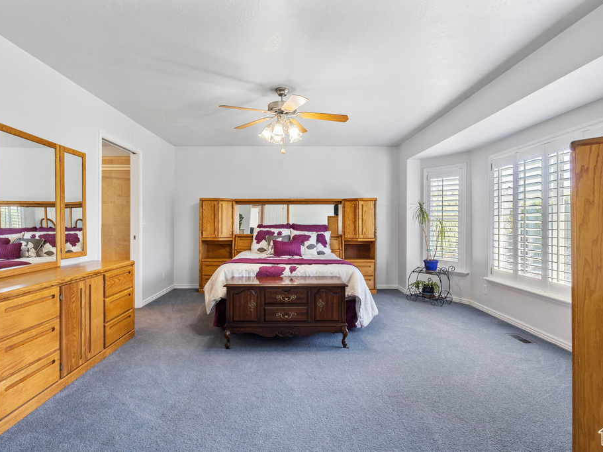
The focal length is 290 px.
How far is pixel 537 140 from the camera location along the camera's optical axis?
3.26 metres

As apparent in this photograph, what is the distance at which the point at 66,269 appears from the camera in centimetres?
241

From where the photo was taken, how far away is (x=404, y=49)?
2314 millimetres

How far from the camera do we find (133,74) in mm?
2604

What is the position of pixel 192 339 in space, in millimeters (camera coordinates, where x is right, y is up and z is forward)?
(-1133, -1166, 2936)

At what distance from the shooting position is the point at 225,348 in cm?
273

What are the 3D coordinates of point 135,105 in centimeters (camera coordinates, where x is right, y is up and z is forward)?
(-196, 142, 332)

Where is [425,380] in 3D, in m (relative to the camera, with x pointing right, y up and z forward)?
(0.93, -1.18, 2.25)

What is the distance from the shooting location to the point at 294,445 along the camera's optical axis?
1.56 m

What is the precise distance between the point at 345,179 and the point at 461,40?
3245 millimetres

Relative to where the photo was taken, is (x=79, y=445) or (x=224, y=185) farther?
(x=224, y=185)

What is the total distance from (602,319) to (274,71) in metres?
2.64

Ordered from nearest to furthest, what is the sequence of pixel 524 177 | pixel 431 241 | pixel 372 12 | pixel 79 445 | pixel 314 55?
pixel 79 445 → pixel 372 12 → pixel 314 55 → pixel 524 177 → pixel 431 241

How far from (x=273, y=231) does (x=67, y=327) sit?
10.1 feet

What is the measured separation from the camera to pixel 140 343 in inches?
110

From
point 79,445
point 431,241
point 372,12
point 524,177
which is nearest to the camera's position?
point 79,445

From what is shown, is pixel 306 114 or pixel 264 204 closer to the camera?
pixel 306 114

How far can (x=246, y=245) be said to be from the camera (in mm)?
5096

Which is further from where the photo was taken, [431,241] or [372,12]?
[431,241]

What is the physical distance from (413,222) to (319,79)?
3142 millimetres

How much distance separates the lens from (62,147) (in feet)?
8.46

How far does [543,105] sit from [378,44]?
169 cm

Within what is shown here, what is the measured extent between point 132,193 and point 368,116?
3.40 meters
